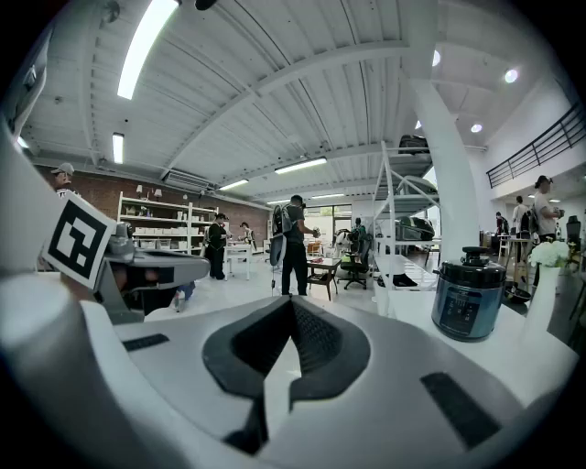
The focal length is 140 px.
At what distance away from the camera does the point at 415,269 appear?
1425 millimetres

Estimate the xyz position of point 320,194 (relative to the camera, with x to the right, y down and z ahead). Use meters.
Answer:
(1.102, -1.279, 5.044)

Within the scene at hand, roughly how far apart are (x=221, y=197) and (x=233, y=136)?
3.061m

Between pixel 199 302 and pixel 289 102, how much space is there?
10.928 ft

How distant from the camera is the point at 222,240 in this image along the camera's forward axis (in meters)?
3.204

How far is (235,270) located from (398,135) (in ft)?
16.580

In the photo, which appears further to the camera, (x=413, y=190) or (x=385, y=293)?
(x=385, y=293)

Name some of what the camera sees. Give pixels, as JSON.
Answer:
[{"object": "cooker", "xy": [467, 299]}]

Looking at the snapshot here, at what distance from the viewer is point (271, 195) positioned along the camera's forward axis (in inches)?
215.89

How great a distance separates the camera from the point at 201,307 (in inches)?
67.91

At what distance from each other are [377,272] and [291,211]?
2.075 m

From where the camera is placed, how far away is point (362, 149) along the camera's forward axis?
2.417m

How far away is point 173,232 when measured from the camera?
3351 millimetres

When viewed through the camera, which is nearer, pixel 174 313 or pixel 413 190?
pixel 413 190

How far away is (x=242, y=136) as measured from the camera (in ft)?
7.513

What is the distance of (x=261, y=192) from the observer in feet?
19.115

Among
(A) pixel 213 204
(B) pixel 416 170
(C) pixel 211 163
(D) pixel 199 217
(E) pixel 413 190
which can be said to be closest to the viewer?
(E) pixel 413 190

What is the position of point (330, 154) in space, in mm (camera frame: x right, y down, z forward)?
(860, -1620, 2746)
